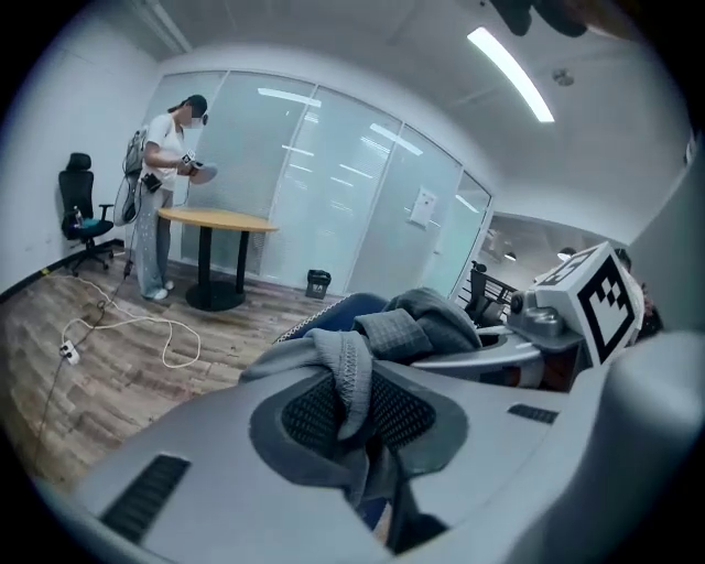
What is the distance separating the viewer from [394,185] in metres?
1.808

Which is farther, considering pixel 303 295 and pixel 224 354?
pixel 303 295

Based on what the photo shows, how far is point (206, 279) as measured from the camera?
1.081 m

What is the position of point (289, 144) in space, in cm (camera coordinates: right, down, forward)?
(-64.8, -143.4, 136.8)

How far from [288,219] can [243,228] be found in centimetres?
86.9

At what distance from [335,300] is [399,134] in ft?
7.178

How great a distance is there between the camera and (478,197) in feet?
7.264

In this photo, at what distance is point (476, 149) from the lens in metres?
1.781

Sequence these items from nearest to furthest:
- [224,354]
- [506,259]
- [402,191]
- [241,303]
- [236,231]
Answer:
[224,354] < [241,303] < [236,231] < [402,191] < [506,259]

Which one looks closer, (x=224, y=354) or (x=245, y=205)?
(x=224, y=354)

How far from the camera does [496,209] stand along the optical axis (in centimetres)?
226.7

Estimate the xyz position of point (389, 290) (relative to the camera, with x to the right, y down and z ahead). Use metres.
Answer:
(0.548, 0.105, 2.393)

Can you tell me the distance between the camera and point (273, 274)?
1.886 m

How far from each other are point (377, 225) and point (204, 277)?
1.850 meters

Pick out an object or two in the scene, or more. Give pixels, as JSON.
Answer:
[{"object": "grey waffle-knit garment", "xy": [350, 370]}]

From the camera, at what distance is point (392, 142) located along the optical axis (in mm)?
1584

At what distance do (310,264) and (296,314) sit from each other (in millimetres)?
676

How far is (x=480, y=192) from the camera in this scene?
7.138 feet
